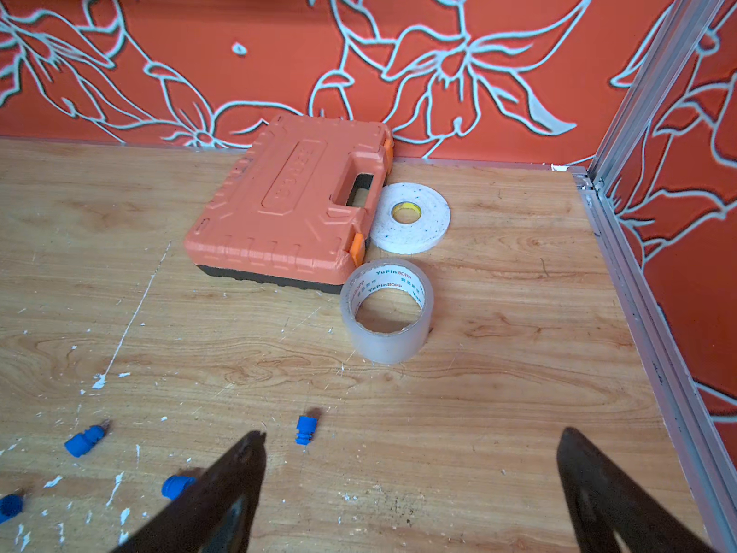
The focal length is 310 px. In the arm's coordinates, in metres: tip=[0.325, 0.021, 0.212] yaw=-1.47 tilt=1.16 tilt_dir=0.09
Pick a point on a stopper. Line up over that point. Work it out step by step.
Stopper: pixel (306, 427)
Spot straight below the gripper: (408, 507)
Offset right in the image ≈ -0.091 m
Offset up in the image ≈ 0.051 m
Image right, in the arm's axes = (cos(yaw), sin(yaw)) = (cos(-1.47), sin(-1.47)) = (0.101, -0.995)
Image up, in the arm's axes = (-sin(yaw), cos(yaw)) = (0.995, 0.101)
Move = offset right * image right + offset up * image up = -0.091 * (0.101, -0.995) + 0.051 * (0.995, 0.101) = (0.042, 0.096) m
New position = tip + move = (0.325, 0.021) + (0.042, 0.096) = (0.367, 0.117) m
Length of the move = sqrt(0.042^2 + 0.096^2) = 0.105 m
Lined up already (within 0.02 m)? 0.105 >= 0.02, so no
